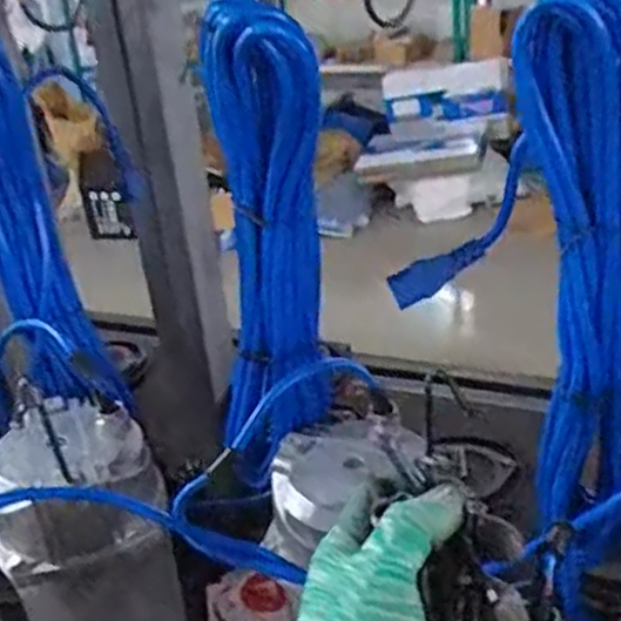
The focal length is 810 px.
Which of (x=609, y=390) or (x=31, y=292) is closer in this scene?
(x=609, y=390)

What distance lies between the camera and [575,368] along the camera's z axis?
0.469 m

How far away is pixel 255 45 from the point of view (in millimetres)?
438

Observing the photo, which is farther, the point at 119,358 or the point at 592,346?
the point at 119,358

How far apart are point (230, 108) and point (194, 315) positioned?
1.834 feet

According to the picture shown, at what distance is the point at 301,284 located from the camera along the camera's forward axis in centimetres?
56.2

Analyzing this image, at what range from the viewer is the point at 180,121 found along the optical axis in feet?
2.799

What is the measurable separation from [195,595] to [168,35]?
23.32 inches

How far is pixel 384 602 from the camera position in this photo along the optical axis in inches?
13.15

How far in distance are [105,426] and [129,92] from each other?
14.90 inches

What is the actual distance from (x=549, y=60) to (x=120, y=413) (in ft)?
1.301

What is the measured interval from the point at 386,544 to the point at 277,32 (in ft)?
0.897

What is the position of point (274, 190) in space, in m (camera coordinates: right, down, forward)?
(-0.022, -0.073, 0.501)

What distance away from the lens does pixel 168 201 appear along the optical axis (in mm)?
898

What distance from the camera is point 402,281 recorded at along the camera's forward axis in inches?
20.42

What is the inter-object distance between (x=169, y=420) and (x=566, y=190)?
75.5cm

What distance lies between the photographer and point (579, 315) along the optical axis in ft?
1.495

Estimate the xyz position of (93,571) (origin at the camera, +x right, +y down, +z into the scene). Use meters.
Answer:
(-0.165, 0.198, 0.617)

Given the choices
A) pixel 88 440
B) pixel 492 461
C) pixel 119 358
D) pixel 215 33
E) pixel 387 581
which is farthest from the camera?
pixel 119 358

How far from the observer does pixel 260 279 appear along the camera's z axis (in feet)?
1.777

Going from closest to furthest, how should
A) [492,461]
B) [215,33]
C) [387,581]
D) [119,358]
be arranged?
[387,581]
[215,33]
[492,461]
[119,358]

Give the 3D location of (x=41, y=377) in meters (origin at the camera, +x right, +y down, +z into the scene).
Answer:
(-0.218, 0.054, 0.664)

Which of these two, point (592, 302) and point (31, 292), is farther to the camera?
point (31, 292)
